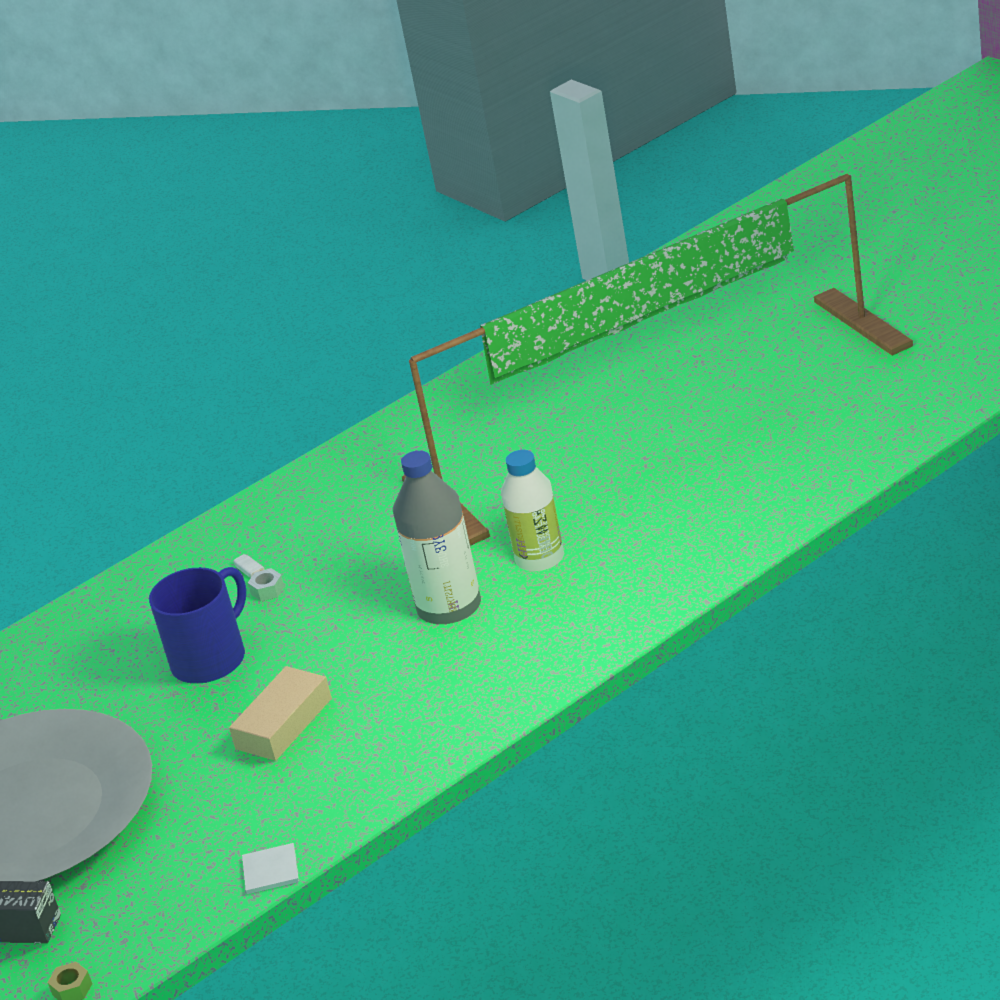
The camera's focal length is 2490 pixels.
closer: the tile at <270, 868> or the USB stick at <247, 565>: the tile
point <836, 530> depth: 2.63 m
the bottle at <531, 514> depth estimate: 2.60 m
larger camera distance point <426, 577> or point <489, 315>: point <489, 315>
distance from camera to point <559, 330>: 2.71 m
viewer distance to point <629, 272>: 2.72 m
